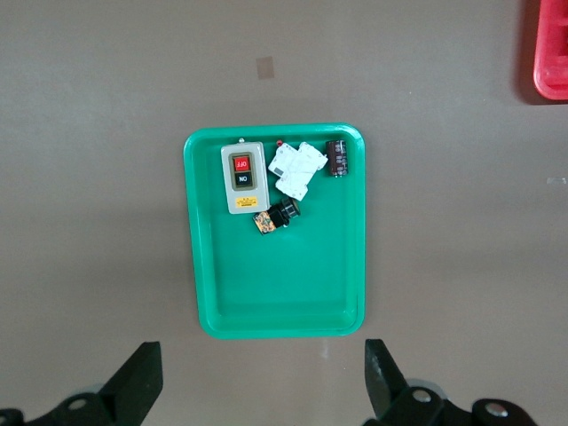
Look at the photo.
In this image, is the green tray at (290, 281) narrower than 0.1 m? True or false?
Answer:
False
Need depth of the green tray at (290, 281) from the camera.
Answer:
0.563 m
